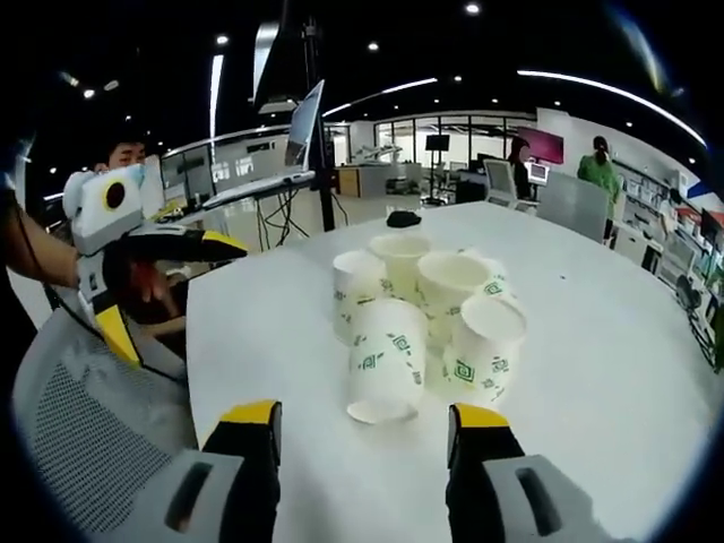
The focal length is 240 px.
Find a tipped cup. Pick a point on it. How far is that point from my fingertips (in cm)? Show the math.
Where the fingertips would meet: pixel (383, 388), depth ≈ 12.8 cm
Tipped cup: pixel (387, 372), depth ≈ 15.3 cm
Forward = object depth - fingertip depth = 15.3 - 12.8 = 2.5 cm
Right of the fingertips ≈ 0.5 cm
Down from the fingertips ≈ -0.1 cm
Total distance = √(forward² + right² + down²) = √(2.5² + 0.5² + (-0.1)²) = 2.6 cm
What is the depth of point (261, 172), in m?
4.90
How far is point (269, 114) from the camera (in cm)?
409.4
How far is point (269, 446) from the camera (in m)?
0.07
